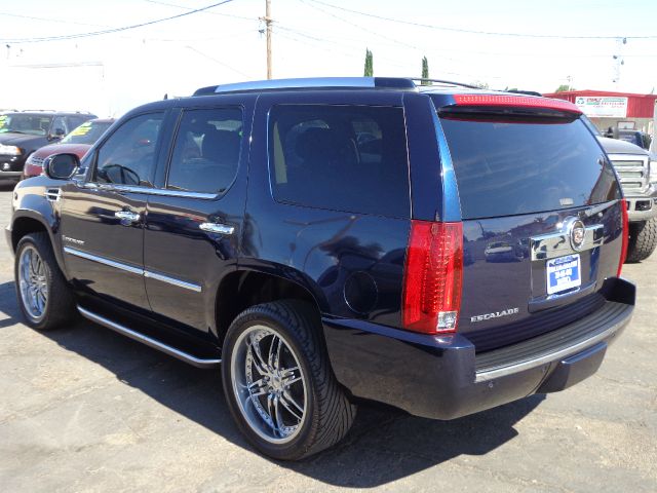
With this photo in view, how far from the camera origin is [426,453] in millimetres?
3533

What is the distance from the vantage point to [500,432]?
12.3 feet

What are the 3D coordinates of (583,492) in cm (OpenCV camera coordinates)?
(119, 114, 314)

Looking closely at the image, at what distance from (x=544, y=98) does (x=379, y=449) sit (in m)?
2.06

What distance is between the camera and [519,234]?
301 centimetres

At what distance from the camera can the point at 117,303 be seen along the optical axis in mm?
4598

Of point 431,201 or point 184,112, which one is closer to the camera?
point 431,201

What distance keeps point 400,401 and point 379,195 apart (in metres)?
0.90

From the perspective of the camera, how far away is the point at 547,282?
125 inches

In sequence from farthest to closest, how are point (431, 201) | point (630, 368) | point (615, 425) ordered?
point (630, 368) → point (615, 425) → point (431, 201)

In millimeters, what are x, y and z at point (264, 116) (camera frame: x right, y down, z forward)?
(-342, -692, 3602)

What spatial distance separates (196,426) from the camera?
152 inches

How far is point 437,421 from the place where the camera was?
12.8 feet

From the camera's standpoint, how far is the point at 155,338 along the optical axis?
4242 millimetres

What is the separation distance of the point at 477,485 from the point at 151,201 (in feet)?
8.02

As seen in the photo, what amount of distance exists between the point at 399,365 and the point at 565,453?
127 cm

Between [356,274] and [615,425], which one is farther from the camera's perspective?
[615,425]

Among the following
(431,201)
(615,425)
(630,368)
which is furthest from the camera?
(630,368)

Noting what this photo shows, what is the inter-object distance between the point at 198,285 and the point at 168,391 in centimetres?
94

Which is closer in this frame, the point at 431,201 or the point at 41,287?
the point at 431,201

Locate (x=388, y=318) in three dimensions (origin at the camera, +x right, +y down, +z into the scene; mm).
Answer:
(254, 306, 2861)

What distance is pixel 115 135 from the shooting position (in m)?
4.68

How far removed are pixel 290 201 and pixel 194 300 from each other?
939 mm
